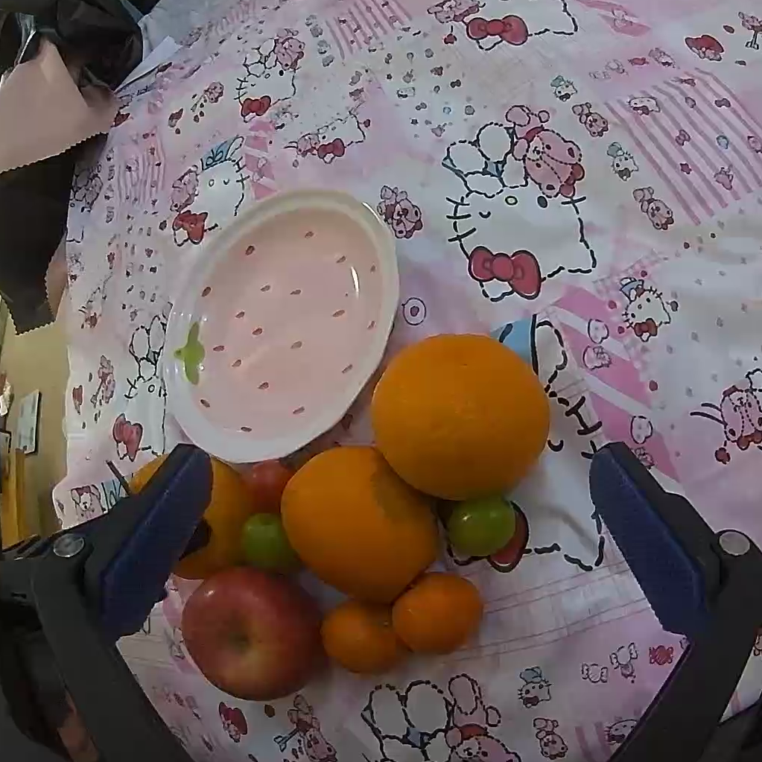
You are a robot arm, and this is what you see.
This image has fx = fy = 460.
**A mislabeled point sits on the red apple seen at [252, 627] although it was supposed to mark the smooth orange seen at [458, 408]. Is the mistake an offset to the right or left?**
left

**Suppose the picture is mirrored top-to-bottom. Is the smooth orange seen at [458, 408] then to the left or right of the red apple?**
right

